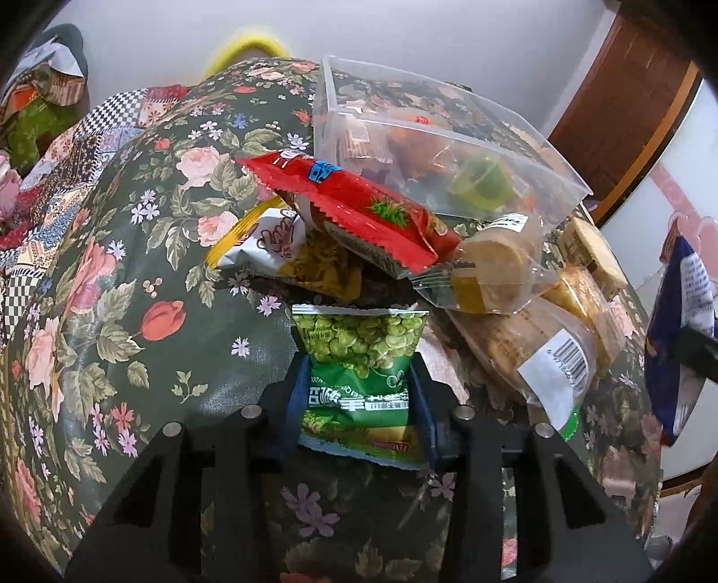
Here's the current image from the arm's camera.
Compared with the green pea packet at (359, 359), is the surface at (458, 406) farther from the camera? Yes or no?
no

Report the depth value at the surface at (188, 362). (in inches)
4.3 inches

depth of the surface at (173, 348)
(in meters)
0.112 meters

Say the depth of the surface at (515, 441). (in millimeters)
63 millimeters

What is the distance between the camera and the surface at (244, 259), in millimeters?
124 millimeters

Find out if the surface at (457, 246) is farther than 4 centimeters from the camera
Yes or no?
yes

